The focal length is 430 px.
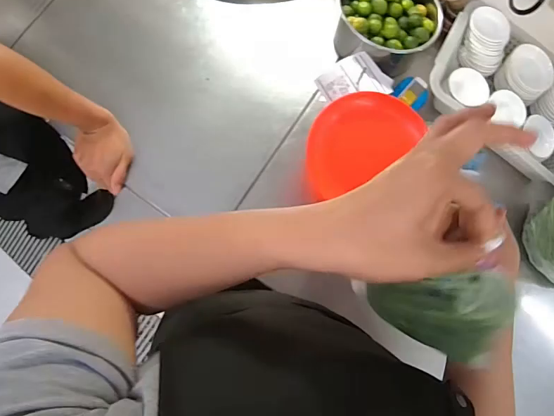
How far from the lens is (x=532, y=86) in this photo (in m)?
0.614

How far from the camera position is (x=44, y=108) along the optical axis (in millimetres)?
525

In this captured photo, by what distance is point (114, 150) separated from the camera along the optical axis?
63.7 cm

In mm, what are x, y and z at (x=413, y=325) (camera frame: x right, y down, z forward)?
(109, 95, 324)

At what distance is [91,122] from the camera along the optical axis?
23.79 inches

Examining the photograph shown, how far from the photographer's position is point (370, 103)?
480mm

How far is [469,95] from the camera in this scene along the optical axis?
64.2 centimetres

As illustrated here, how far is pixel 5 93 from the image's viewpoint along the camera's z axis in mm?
471

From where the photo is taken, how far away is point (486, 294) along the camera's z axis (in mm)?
282

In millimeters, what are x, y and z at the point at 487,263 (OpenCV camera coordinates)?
(146, 42, 274)

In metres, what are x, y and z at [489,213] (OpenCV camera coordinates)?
(0.142, 0.007, 0.265)

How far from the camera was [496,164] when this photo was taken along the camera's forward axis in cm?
70.0
